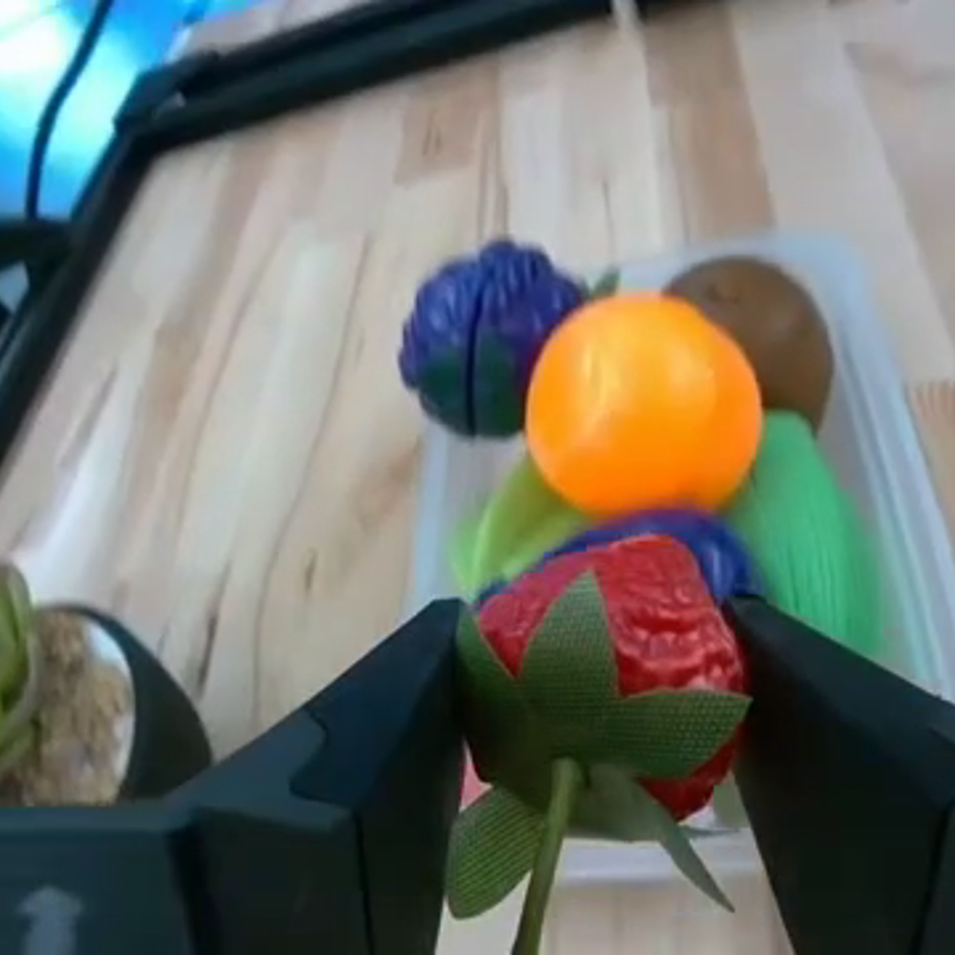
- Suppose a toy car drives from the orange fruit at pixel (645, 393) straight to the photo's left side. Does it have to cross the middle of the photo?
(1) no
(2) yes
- (2) yes
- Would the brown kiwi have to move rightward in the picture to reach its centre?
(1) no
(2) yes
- (1) no
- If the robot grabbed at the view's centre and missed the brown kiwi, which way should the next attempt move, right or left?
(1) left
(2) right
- (2) right
